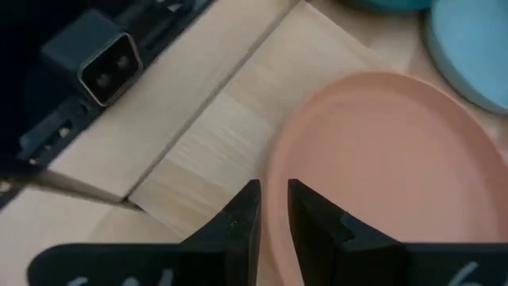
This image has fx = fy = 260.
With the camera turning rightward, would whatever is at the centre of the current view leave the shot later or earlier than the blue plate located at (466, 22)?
Earlier.
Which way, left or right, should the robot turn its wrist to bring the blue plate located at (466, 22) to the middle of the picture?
Right.
